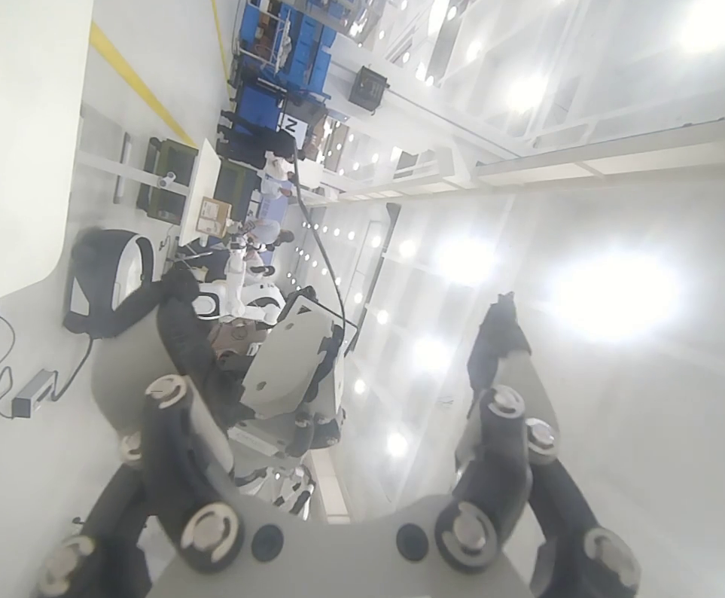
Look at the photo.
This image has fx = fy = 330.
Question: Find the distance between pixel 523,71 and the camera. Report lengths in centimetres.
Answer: That's 508.0 cm.

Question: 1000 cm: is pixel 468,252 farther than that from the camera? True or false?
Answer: False.

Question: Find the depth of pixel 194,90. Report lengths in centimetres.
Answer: Roughly 361.1 cm from the viewpoint.

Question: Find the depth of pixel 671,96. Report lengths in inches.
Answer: Its depth is about 145.4 in.

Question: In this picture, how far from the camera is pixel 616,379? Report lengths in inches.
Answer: Estimated at 152.0 in.

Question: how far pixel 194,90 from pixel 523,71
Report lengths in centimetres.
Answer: Best guess: 455.9 cm.

